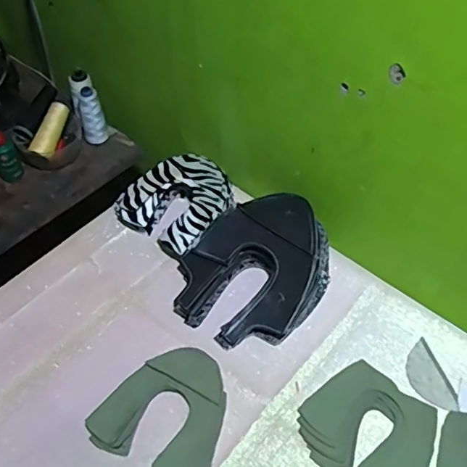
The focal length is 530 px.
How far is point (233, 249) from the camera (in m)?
0.74
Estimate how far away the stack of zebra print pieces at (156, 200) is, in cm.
87.9
